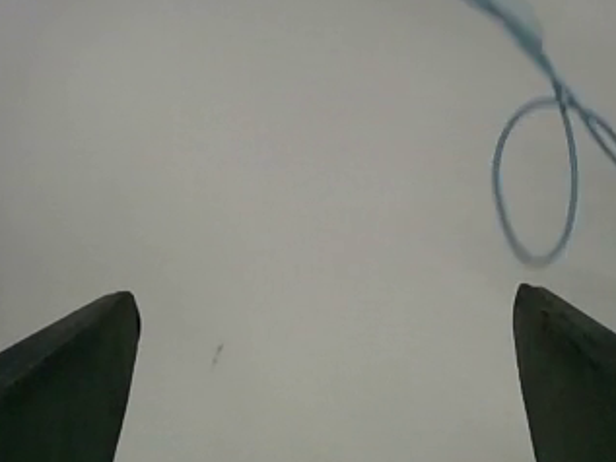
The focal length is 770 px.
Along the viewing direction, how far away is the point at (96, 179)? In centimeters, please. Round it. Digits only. 48
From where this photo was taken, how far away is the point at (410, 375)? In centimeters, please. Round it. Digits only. 31
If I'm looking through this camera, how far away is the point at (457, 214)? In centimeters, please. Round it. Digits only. 32
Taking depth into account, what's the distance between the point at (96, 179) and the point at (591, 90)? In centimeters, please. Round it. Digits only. 30
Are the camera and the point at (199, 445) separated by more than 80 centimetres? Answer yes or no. no
